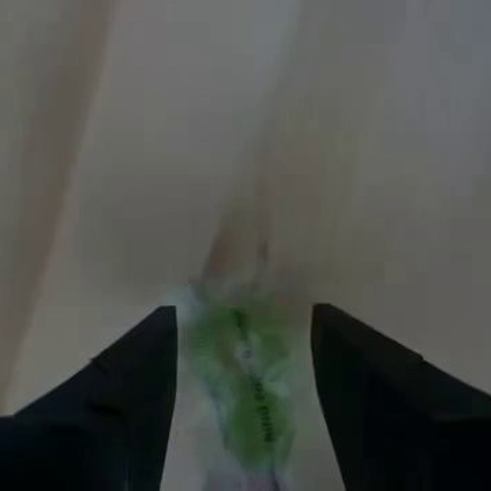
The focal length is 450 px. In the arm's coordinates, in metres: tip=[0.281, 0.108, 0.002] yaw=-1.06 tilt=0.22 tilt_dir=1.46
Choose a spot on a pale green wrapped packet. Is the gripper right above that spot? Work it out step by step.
Pale green wrapped packet: at (239, 368)
Where the gripper would land: (238, 312)
Error right in the picture: about 0.001 m
Error up in the picture: about -0.017 m
Picture right, in the arm's axes = (cos(yaw), sin(yaw)) = (cos(-1.06), sin(-1.06)) = (0.489, -0.872)
Picture up, in the arm's axes = (-sin(yaw), cos(yaw)) = (0.872, 0.489)
Move = error right * picture right + error up * picture up = 0.001 * (0.489, -0.872) + (-0.017) * (0.872, 0.489) = (-0.014, -0.009) m
Target = tip + move = (0.281, 0.108) + (-0.014, -0.009) = (0.267, 0.099) m
Distance to move = sqrt((-0.014)^2 + (-0.009)^2) = 0.017 m
Lined up (within 0.02 m)? 0.017 < 0.02, so yes
